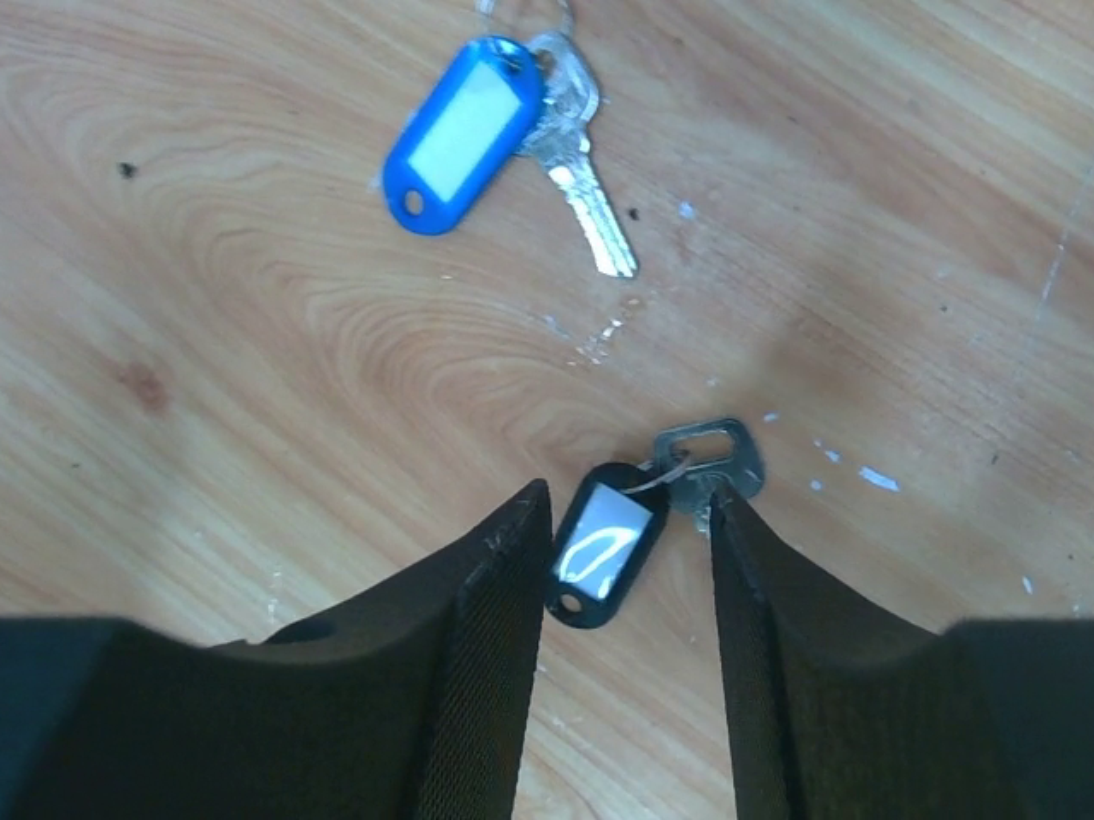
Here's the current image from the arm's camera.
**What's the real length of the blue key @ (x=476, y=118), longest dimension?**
4.9 centimeters end to end.

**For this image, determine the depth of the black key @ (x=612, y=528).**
It's 17.1 centimeters away.

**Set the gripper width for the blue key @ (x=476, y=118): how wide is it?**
2.2 centimeters, roughly.

